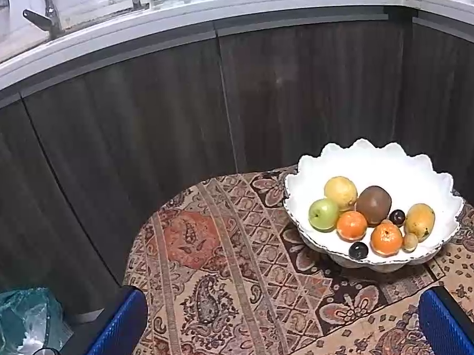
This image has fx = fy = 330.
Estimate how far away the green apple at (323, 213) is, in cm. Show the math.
Physical size ≈ 5.0 cm
Edge pixels: (317, 230), (328, 199)
Size in pixels = √((328 - 317)² + (230 - 199)²) = 33 px
Depth = focal length × physical size / size in pixels = 330 × 5.0 / 33 = 50.0 cm
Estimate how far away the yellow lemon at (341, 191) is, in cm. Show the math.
Physical size ≈ 5.6 cm
Edge pixels: (328, 180), (354, 202)
Size in pixels = √((354 - 328)² + (202 - 180)²) = 34 px
Depth = focal length × physical size / size in pixels = 330 × 5.6 / 34 = 54.4 cm
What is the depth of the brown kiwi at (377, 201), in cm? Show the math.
Physical size ≈ 5.3 cm
Edge pixels: (362, 214), (388, 193)
Size in pixels = √((388 - 362)² + (214 - 193)²) = 33 px
Depth = focal length × physical size / size in pixels = 330 × 5.3 / 33 = 53.0 cm
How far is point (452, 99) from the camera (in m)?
0.619
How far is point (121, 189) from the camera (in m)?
0.663
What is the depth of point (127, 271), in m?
0.476
